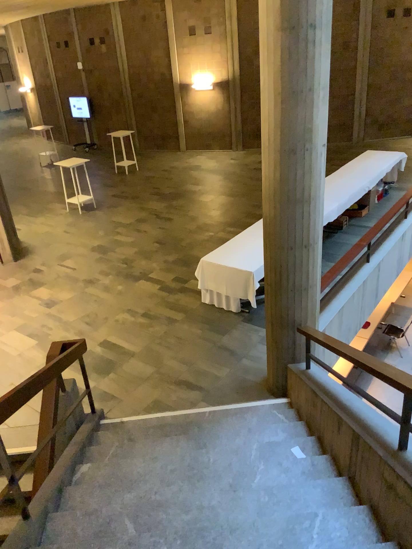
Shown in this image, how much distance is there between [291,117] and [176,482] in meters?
2.82

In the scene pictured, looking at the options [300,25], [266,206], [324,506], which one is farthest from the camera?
[266,206]

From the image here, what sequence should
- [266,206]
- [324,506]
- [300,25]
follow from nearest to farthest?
[324,506] < [300,25] < [266,206]

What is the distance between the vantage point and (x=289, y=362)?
4.53m

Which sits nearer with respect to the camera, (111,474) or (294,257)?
(111,474)

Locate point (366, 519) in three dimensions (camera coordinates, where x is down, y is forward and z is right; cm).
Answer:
(140, 256, 91)

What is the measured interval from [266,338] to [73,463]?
210 cm

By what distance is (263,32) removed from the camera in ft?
10.7

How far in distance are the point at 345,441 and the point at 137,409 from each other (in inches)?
96.7

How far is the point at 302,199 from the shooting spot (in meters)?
3.80

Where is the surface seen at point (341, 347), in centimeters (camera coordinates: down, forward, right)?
(53, 310, 92)

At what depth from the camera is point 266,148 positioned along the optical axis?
145 inches

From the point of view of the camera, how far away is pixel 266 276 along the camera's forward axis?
429 centimetres

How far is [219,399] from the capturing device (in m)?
4.87

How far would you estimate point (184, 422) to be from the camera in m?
4.31

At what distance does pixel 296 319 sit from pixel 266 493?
6.00 feet

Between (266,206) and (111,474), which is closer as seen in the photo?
(111,474)

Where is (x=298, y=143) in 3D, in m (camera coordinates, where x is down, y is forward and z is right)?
(-0.99, 3.63, 0.74)

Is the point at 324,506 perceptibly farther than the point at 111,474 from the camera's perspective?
No

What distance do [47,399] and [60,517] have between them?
0.97 metres

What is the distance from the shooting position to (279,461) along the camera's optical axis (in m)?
3.30

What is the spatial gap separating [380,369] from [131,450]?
7.33 ft

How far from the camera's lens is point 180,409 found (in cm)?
470
